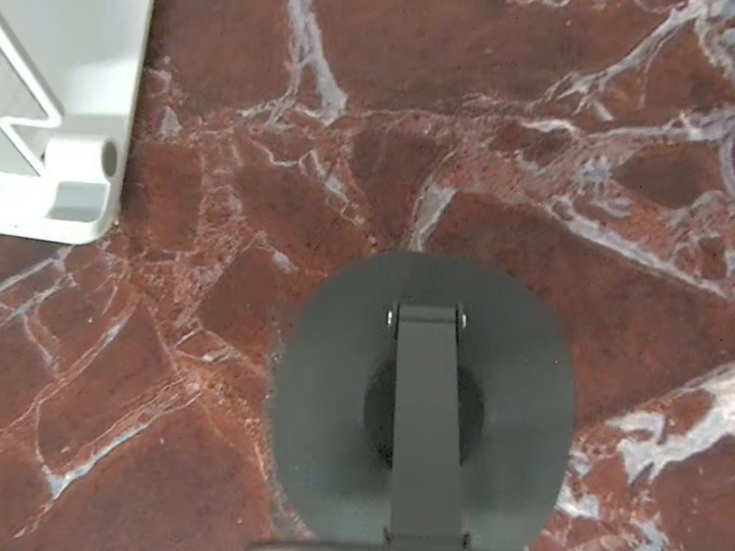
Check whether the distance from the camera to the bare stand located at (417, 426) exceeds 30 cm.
No.
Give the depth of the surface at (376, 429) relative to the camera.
18 cm.
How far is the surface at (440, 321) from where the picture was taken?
17 cm.
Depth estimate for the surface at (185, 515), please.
18 cm.
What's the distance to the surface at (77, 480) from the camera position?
19 cm.
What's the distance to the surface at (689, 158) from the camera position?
19 cm.
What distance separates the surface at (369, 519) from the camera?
18 cm.
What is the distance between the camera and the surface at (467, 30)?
19 cm.
